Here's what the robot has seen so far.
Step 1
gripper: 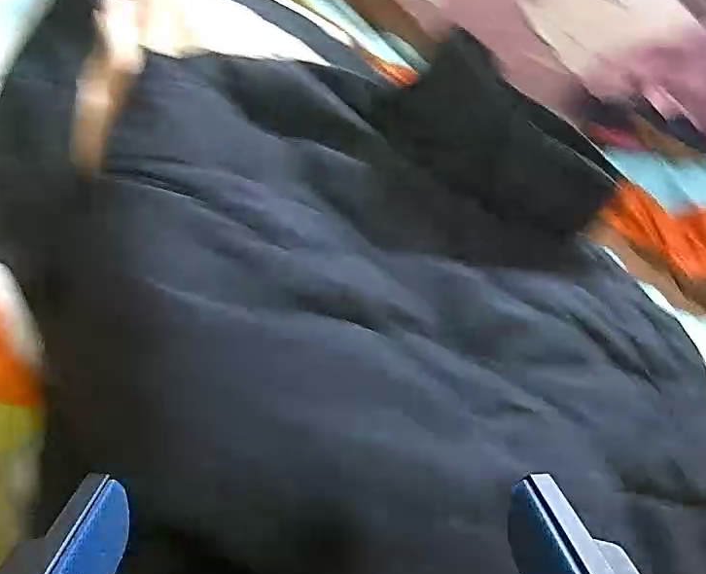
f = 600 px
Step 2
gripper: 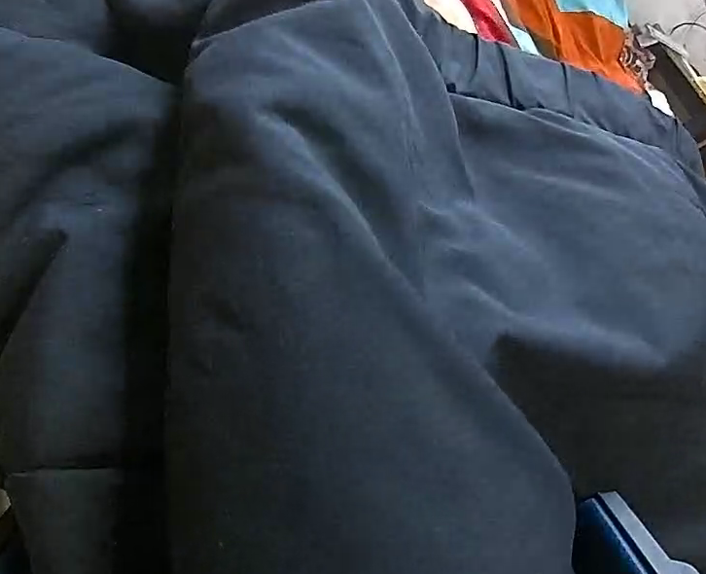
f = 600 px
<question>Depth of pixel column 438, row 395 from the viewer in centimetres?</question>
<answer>8.3 cm</answer>
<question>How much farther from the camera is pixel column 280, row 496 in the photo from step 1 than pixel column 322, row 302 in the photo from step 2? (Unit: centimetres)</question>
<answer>8.5 cm</answer>
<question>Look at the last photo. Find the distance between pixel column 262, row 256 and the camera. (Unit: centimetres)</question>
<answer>8.3 cm</answer>
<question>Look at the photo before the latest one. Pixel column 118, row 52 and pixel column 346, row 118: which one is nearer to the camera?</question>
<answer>pixel column 118, row 52</answer>
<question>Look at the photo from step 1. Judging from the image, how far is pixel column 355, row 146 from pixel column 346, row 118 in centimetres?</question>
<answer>2.1 cm</answer>
